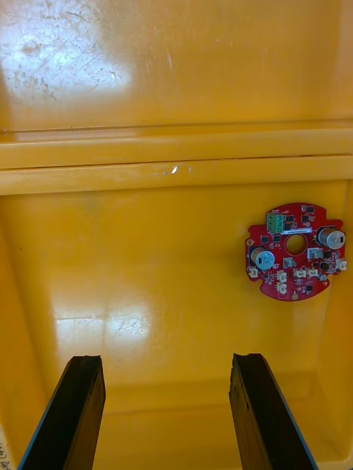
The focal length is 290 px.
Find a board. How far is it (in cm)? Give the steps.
Location: (295, 251)
Endpoints: (296, 203), (296, 300)
Span in pixels = 300 - 203 = 97 px
Real span ≈ 9.0 cm
Distance = focal length · real span / span in pixels = 290 · 9.0 / 97 = 26.9 cm
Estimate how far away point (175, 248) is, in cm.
26.0
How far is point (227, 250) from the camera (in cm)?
26.4
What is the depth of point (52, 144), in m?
0.165
